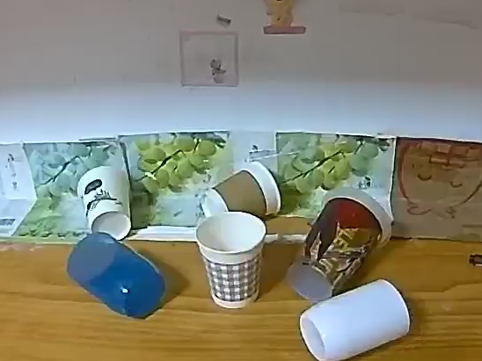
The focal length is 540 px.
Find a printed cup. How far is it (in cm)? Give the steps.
Location: (233, 237)
Edges: (230, 212), (230, 307)
Size in the image = 307 - 212 = 95 px
Physical size ≈ 9.9 cm
Depth = focal length * physical size / size in the image = 540 * 9.9 / 95 = 56.3 cm
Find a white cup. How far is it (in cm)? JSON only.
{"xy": [101, 186], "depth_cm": 67.4}
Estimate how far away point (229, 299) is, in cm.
56.5
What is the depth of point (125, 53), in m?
0.64
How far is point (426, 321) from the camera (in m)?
0.53
